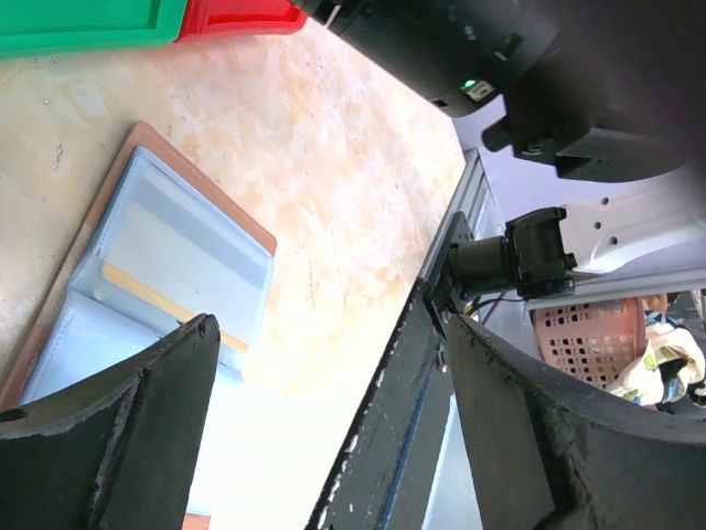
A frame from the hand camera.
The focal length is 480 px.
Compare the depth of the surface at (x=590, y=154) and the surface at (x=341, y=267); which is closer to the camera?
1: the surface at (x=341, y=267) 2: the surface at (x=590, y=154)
2: the surface at (x=590, y=154)

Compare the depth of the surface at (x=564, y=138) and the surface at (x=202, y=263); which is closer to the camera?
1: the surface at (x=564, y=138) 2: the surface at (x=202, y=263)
1: the surface at (x=564, y=138)

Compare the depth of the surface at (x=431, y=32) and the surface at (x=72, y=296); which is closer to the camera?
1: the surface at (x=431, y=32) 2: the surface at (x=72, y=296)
1: the surface at (x=431, y=32)

